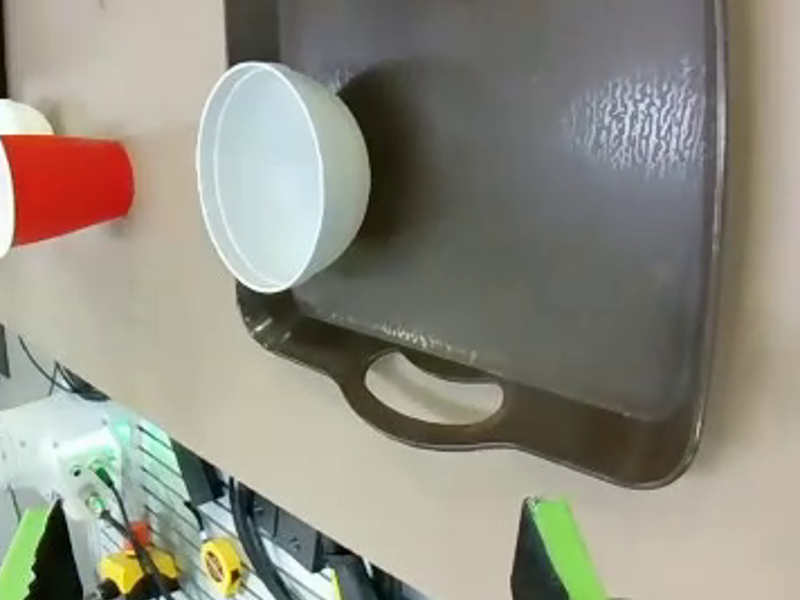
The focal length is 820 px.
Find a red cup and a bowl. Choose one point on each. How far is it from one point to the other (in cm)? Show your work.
Red cup: at (39, 187), depth ~ 57.3 cm
Bowl: at (284, 171), depth ~ 44.0 cm
Difference in the image plane ~ 17.8 cm
Depth difference = 57.3 - 44.0 = 13.3 cm
Straight-line distance = sqrt(difference in the image plane**2 + depth difference**2) = sqrt(17.8**2 + 13.3**2) = 22.2 cm
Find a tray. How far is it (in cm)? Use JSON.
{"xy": [513, 37], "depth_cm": 31.8}
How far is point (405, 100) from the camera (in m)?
0.375
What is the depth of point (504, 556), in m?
0.376
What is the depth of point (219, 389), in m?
0.575
